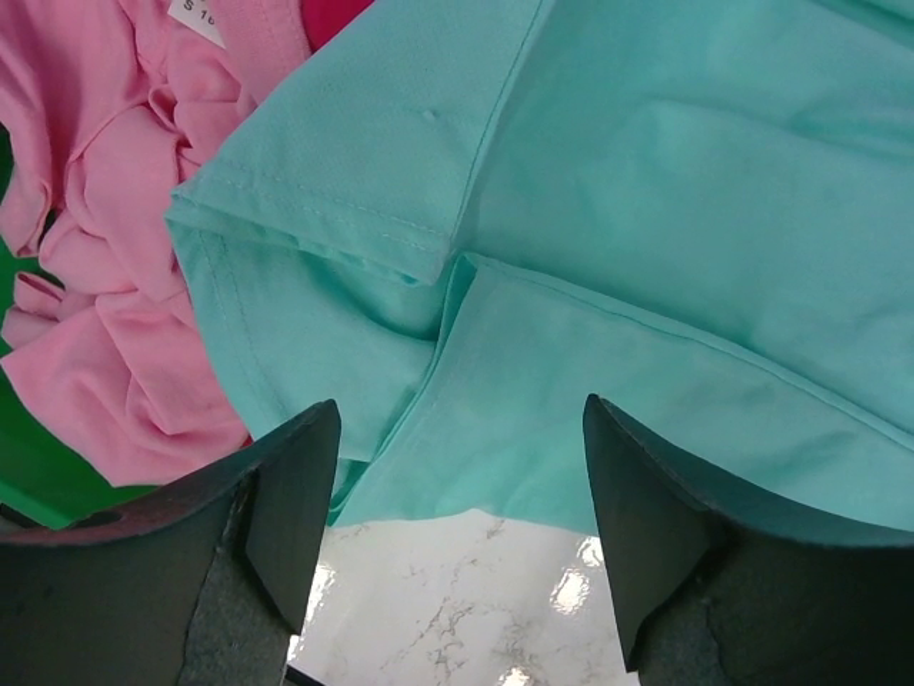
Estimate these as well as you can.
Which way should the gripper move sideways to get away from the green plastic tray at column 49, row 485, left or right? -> right
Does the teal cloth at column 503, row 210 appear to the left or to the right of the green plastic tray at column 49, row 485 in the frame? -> right
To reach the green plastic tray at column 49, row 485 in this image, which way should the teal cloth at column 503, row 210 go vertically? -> down
